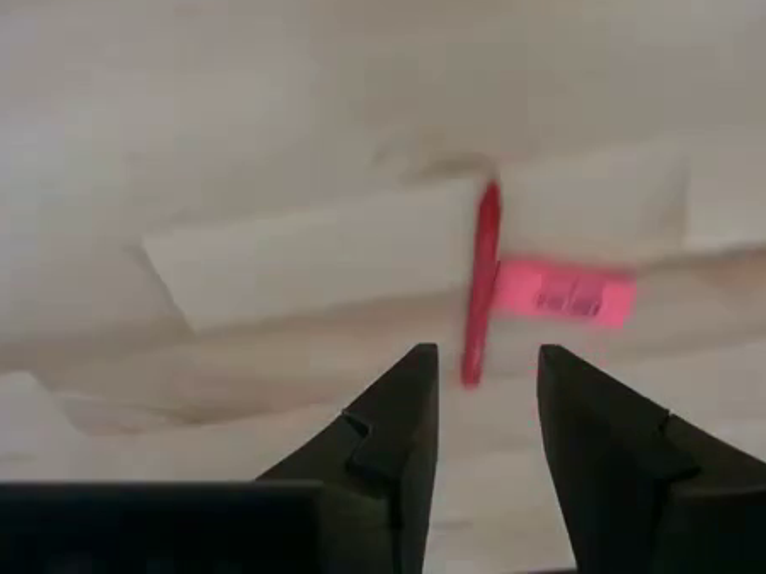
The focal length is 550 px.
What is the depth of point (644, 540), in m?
0.063
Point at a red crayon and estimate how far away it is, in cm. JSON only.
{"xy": [485, 252], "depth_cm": 19.0}
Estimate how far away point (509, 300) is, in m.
0.201
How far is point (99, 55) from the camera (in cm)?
16.2
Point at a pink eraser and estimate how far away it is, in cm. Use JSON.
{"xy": [550, 290], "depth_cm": 19.9}
